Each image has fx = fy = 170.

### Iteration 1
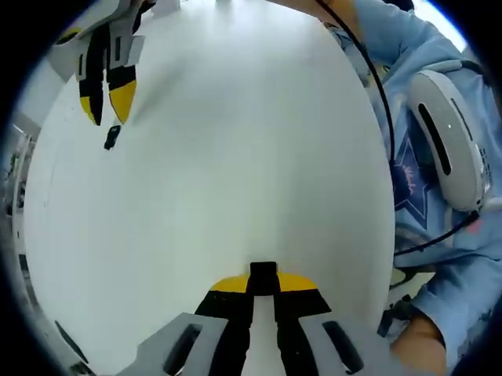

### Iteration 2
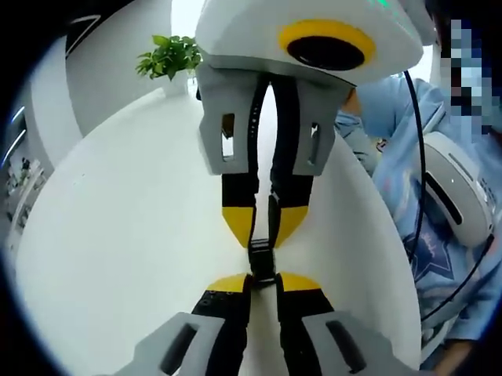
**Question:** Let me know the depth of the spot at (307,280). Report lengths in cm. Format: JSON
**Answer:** {"value_cm": 8.9}

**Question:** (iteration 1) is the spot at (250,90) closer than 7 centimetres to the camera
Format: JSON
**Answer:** {"value": false}

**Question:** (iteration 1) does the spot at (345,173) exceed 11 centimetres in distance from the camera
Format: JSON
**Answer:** {"value": true}

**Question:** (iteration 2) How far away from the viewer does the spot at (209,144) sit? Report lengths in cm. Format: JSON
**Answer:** {"value_cm": 8.6}

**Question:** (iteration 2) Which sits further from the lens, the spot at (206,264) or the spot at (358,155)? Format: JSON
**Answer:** {"value": "spot at (358,155)"}

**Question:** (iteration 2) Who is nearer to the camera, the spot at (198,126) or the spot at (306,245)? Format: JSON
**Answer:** {"value": "spot at (306,245)"}

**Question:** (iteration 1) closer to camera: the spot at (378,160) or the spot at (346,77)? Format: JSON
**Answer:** {"value": "spot at (378,160)"}

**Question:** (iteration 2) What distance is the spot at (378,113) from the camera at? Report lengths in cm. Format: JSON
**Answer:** {"value_cm": 20.6}

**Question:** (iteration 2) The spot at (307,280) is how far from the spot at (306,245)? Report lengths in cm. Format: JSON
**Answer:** {"value_cm": 5.6}

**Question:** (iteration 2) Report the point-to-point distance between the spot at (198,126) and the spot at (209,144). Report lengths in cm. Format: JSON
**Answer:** {"value_cm": 28.7}

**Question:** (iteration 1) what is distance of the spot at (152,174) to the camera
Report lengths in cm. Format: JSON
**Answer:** {"value_cm": 13.4}

